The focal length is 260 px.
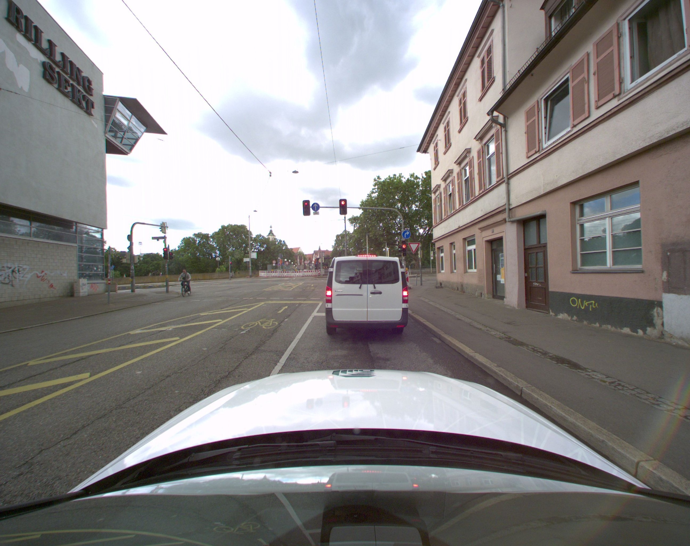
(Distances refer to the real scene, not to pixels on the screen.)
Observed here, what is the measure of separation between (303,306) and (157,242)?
1406cm

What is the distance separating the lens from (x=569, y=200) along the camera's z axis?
6863mm

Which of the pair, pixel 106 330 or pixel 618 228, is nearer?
pixel 618 228

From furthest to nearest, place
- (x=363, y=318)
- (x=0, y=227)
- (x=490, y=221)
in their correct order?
1. (x=0, y=227)
2. (x=490, y=221)
3. (x=363, y=318)

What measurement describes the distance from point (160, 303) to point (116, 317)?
13.5ft

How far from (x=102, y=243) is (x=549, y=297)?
27.2 metres

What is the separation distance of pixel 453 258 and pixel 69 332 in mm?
16920

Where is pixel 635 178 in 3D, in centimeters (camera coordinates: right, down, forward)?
(583, -188, 528)

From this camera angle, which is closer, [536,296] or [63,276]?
[536,296]

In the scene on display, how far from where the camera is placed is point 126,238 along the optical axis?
20872mm

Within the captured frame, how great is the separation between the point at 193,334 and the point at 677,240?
9.99 m

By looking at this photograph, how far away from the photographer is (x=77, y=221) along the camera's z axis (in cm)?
1562

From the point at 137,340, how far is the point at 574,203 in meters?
11.3

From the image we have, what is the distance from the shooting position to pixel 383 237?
41930mm

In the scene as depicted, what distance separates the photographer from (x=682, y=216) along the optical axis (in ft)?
14.9

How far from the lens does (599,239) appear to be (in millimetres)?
6249

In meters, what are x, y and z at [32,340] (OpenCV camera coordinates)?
(-7.64, 1.63, 6.21)

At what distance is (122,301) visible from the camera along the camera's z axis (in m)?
14.0

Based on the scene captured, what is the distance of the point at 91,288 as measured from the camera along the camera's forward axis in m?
18.1

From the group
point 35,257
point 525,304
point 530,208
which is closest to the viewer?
point 530,208

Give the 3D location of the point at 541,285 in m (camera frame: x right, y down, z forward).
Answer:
(6.18, 0.46, 8.33)

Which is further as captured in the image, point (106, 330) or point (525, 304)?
point (525, 304)

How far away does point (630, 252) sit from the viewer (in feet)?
18.5
